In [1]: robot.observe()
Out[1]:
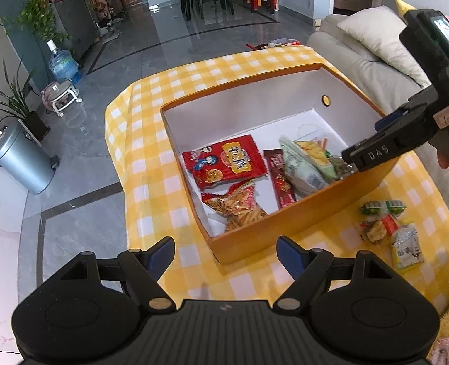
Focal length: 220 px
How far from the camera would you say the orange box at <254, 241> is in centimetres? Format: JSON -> {"estimate_cm": 23.3}
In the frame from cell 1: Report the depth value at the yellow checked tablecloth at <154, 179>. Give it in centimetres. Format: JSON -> {"estimate_cm": 36.8}
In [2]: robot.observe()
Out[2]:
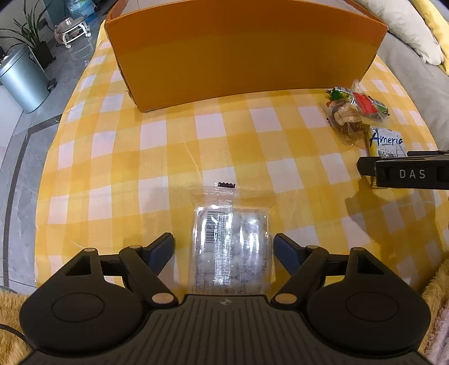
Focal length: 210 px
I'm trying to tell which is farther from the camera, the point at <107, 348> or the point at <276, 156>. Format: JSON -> {"estimate": "point at <276, 156>"}
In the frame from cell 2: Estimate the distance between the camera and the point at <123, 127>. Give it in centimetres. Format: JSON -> {"estimate_cm": 20.0}
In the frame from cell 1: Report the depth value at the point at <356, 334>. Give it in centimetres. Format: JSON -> {"estimate_cm": 4.0}
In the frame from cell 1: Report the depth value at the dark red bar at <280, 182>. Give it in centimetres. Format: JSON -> {"estimate_cm": 32.0}
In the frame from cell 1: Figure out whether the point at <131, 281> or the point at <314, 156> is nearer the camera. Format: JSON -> {"estimate": "point at <131, 281>"}
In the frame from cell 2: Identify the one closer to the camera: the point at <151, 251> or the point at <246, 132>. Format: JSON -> {"estimate": "point at <151, 251>"}
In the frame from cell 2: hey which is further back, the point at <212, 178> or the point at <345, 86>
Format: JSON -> {"estimate": "point at <345, 86>"}
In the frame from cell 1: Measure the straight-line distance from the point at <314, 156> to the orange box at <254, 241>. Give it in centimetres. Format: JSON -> {"estimate_cm": 13.8}
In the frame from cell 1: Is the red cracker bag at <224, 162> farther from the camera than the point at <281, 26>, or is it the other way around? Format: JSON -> {"estimate": "point at <281, 26>"}
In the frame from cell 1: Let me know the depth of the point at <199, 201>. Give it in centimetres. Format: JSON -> {"estimate_cm": 31.1}
